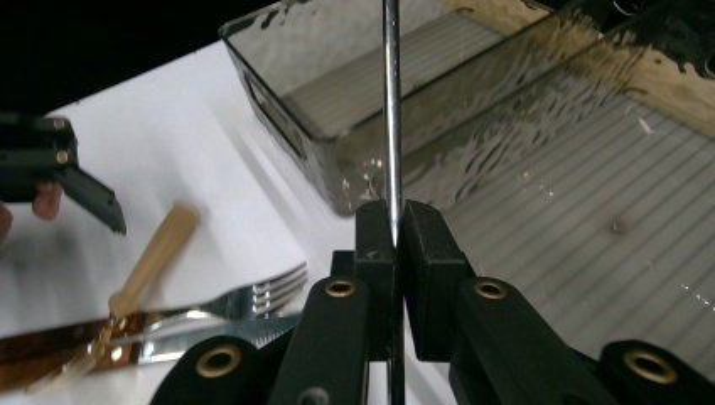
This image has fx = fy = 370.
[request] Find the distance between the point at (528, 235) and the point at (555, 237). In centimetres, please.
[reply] 1.6 cm or so.
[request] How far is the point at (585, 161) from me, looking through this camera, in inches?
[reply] I'd estimate 10.1 in.
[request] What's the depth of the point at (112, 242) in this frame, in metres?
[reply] It's 0.264 m away.
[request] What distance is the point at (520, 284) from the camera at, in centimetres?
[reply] Estimated at 21.1 cm.
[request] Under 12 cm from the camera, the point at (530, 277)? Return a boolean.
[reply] False
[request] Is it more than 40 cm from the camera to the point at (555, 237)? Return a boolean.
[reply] False
